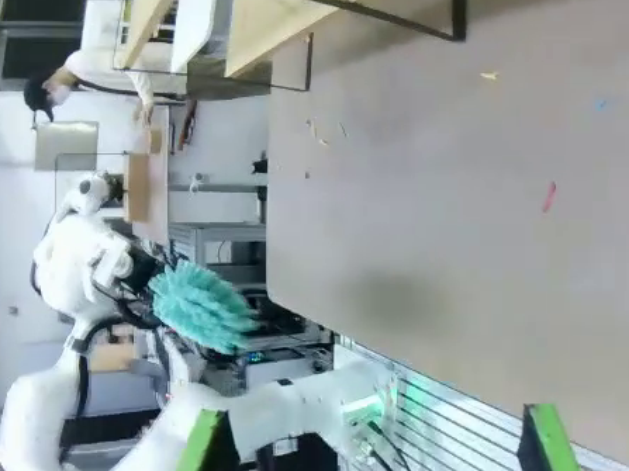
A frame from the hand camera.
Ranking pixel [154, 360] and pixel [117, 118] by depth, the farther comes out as pixel [117, 118].
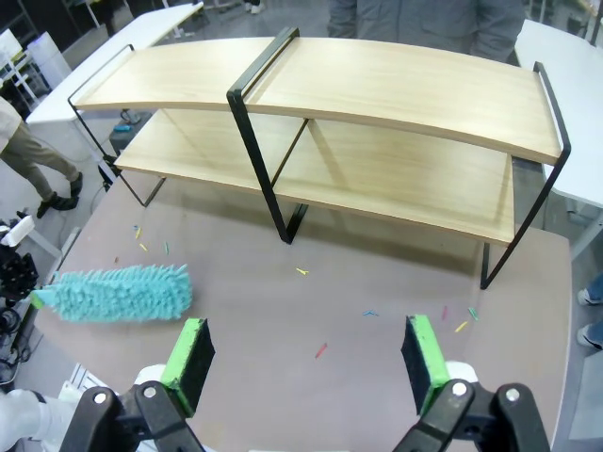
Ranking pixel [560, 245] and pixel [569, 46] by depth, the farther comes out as pixel [569, 46].
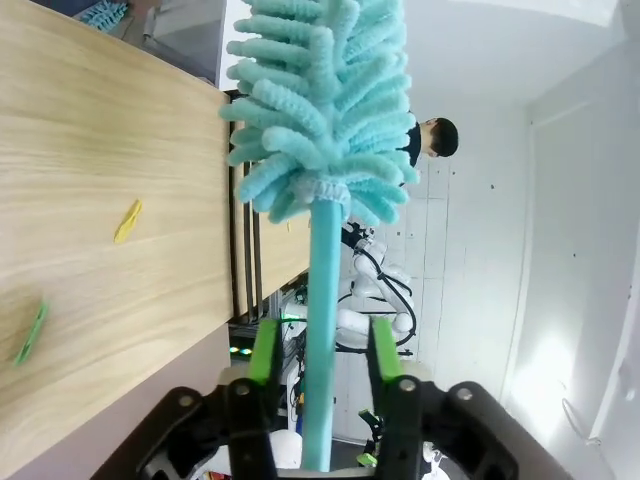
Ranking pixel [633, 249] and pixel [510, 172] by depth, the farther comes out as pixel [510, 172].
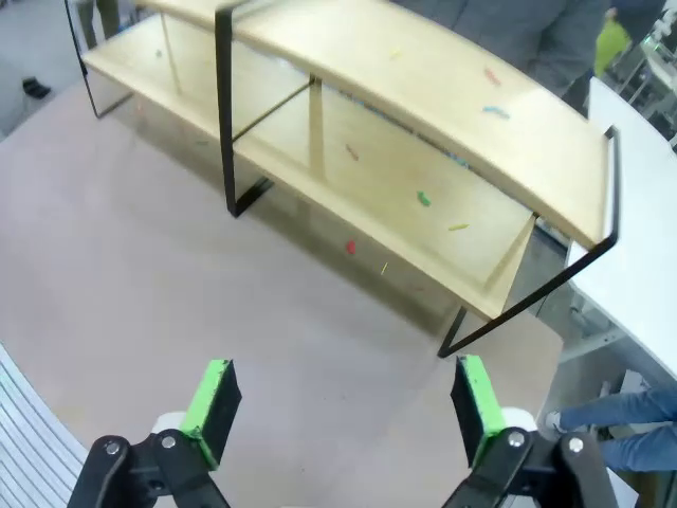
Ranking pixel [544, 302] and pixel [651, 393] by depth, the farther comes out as pixel [544, 302].
